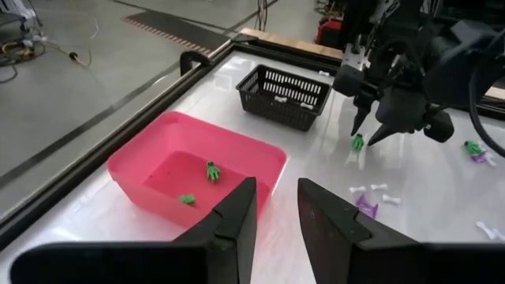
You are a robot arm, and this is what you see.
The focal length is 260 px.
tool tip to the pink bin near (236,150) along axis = 23.5 centimetres
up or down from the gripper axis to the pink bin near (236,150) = Down
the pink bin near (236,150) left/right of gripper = Left
